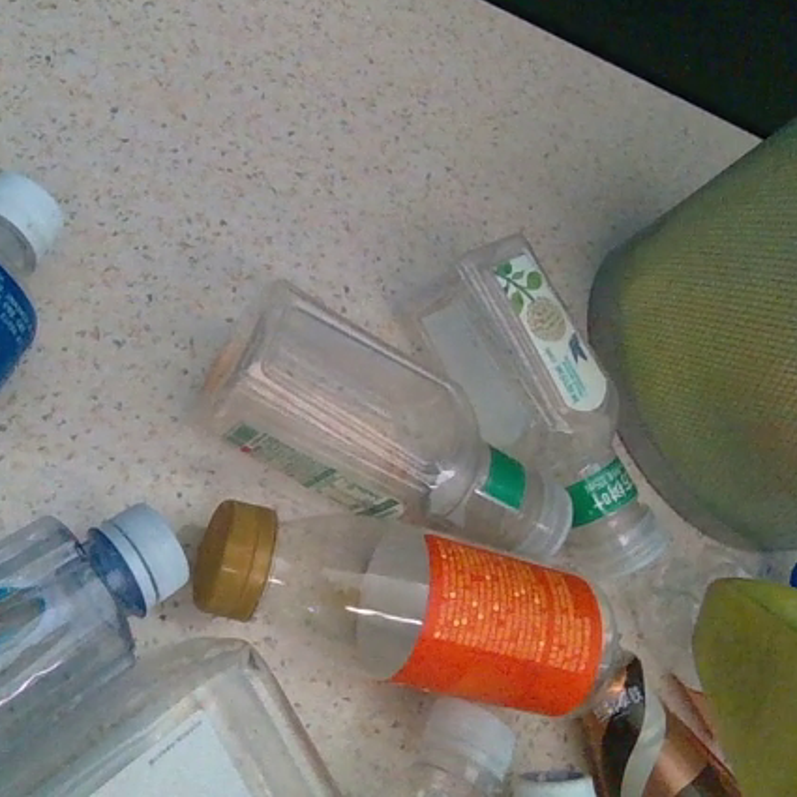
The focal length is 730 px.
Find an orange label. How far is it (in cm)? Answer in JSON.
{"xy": [514, 627], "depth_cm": 26.0}
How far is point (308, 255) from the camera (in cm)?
35.9
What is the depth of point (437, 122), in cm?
44.3
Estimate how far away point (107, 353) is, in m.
0.294
